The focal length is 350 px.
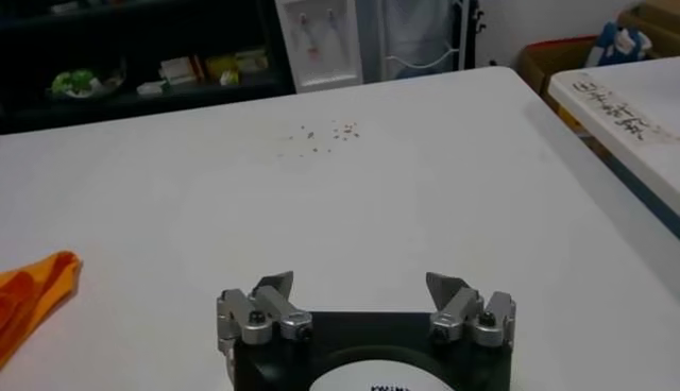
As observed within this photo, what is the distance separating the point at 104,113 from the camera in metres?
1.67

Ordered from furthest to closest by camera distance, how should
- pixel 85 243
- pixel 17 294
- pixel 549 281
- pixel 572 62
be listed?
pixel 572 62
pixel 85 243
pixel 17 294
pixel 549 281

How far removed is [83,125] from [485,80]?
2.422 ft

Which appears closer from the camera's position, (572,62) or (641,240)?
(641,240)

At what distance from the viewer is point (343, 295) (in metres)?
0.30

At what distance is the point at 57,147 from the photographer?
61.0 centimetres

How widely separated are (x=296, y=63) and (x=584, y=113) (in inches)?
49.58

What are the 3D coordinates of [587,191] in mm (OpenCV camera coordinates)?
(247, -5, 351)

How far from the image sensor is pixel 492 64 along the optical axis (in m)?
1.63

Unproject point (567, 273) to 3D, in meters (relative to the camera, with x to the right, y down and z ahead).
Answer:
(0.186, 0.064, 0.287)

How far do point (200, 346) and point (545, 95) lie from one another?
1.72 meters

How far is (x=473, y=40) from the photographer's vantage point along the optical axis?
1.64 metres

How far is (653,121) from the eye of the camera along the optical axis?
13.81 inches

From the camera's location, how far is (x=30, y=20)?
1.46 meters

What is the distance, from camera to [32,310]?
336mm

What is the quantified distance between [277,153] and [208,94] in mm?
1310

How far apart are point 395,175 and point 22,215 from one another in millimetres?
505

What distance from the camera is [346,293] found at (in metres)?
0.30

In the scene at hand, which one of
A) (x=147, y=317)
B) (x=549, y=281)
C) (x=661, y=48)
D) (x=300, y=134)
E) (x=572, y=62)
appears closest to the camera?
(x=549, y=281)

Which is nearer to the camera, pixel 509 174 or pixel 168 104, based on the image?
pixel 509 174

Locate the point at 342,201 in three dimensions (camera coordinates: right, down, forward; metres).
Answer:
(-0.002, 0.005, 0.395)

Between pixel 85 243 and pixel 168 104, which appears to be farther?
pixel 168 104

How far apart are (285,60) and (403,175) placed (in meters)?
1.49
